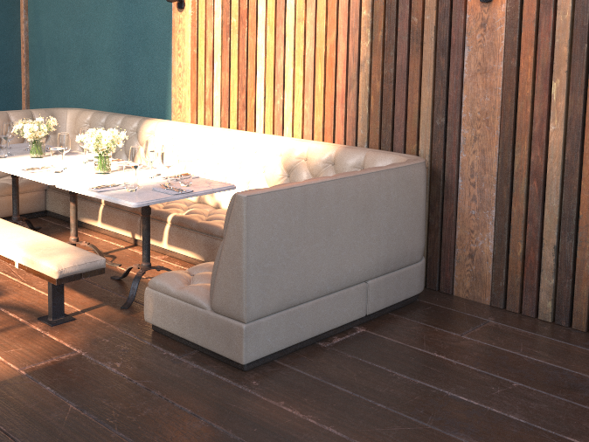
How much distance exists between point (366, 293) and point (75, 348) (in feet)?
5.16

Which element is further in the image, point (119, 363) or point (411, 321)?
point (411, 321)

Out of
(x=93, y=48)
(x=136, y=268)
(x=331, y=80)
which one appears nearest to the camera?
(x=136, y=268)

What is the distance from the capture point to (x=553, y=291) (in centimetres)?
451

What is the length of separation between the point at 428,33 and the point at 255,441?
2.73m

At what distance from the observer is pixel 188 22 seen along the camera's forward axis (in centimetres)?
619

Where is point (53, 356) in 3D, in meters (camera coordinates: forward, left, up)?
(3.83, 1.18, -0.66)

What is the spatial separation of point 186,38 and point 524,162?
10.0ft

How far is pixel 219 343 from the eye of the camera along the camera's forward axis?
3.79 metres

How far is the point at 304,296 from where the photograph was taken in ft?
13.0

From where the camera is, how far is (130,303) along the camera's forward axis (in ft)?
15.0

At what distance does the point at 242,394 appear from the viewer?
11.6 ft

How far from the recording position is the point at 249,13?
5695 millimetres

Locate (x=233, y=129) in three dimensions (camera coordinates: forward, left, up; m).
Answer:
(5.86, 0.46, 0.70)

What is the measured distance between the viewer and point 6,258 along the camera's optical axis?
4.29 m

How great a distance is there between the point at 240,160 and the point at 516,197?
2.04 meters

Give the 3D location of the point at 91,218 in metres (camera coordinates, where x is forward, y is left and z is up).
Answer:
(6.11, 1.62, 0.01)

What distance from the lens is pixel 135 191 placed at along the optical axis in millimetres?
4434

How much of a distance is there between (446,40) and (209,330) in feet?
7.40

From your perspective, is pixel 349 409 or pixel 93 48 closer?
pixel 349 409

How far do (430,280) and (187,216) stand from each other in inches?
66.8

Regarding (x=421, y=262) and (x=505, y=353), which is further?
(x=421, y=262)

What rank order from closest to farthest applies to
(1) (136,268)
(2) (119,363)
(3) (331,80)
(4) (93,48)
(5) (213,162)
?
(2) (119,363), (1) (136,268), (3) (331,80), (5) (213,162), (4) (93,48)
